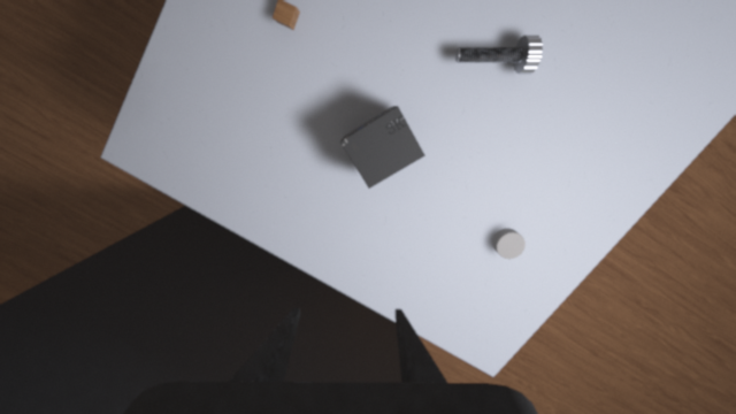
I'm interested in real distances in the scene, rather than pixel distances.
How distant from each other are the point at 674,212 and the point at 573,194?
111.6 centimetres

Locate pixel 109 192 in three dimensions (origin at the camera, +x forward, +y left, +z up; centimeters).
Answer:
(122.7, 95.4, 5.3)

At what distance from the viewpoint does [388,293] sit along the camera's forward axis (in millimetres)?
575

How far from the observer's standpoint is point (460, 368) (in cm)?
146.2

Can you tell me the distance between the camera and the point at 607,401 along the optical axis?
4.985ft

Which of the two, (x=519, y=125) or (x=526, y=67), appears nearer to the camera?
(x=526, y=67)

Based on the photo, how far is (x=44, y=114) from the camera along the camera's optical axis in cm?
114.7

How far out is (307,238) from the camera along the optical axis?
54.5cm

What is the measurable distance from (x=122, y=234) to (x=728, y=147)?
89.02 inches

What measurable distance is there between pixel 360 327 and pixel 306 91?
74.2 centimetres

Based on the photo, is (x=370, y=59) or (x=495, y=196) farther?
(x=495, y=196)

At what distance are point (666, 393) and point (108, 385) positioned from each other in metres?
2.098

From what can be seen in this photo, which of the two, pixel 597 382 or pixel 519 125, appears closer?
pixel 519 125

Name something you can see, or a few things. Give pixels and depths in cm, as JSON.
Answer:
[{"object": "block", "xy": [285, 14], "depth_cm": 42.9}, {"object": "box", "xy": [382, 146], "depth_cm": 41.0}, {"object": "bolt", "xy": [520, 54], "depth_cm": 43.8}, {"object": "cylinder", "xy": [508, 243], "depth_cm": 52.6}]

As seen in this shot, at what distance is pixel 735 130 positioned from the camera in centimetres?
117.6

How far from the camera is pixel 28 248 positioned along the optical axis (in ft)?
4.229

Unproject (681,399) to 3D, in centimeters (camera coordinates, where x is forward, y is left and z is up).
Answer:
(151.8, -143.3, -88.1)

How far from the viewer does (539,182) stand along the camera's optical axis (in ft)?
1.706
